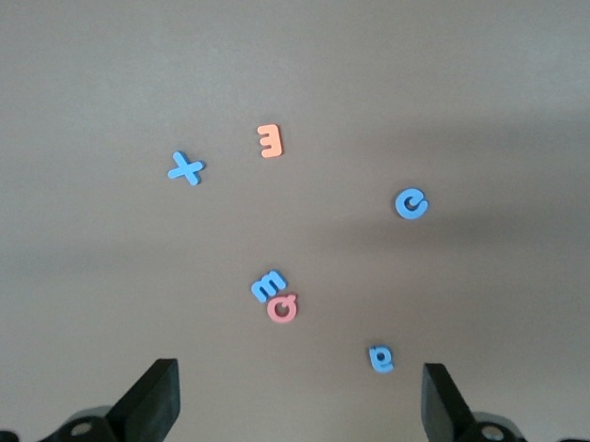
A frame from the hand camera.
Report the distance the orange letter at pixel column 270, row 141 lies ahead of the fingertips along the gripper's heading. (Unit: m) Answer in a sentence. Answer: To be level with the orange letter at pixel column 270, row 141, the gripper must still advance 0.266 m.
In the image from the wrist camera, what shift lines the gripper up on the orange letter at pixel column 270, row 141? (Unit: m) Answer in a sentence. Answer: The gripper is lined up with the orange letter at pixel column 270, row 141 once it moves 0.047 m left and 0.125 m up.
